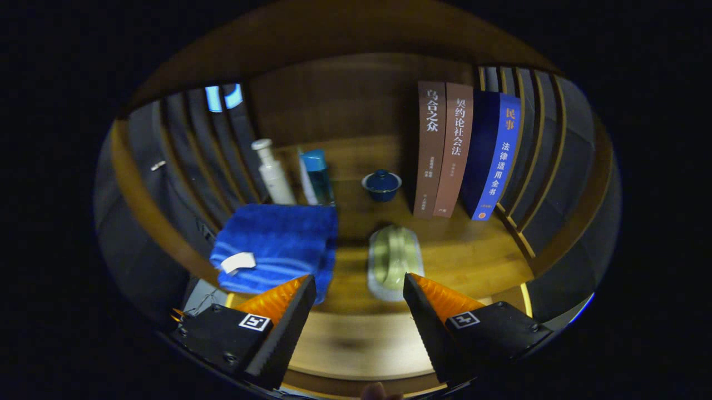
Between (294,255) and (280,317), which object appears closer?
(280,317)

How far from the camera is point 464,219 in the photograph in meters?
0.30

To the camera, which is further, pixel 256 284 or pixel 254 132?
pixel 254 132

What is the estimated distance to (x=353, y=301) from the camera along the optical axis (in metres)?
0.21

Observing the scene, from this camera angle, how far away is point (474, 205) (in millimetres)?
287

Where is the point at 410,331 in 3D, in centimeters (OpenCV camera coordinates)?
(6.1, 17.5, 16.7)

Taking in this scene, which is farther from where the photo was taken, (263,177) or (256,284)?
(263,177)

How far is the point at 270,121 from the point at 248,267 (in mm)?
346

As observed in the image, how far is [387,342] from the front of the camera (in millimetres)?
159

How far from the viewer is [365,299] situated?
0.21 m

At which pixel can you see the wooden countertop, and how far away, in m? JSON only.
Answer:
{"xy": [479, 250], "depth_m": 0.245}

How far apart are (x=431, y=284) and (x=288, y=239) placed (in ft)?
0.61

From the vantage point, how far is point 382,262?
0.715 feet

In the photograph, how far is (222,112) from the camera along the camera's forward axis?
8.46 inches

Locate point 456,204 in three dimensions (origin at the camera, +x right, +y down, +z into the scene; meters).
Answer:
(0.196, -0.007, 0.336)

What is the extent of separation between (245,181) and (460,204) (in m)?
0.45

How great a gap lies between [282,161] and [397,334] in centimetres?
45.6

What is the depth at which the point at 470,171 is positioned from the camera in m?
0.29
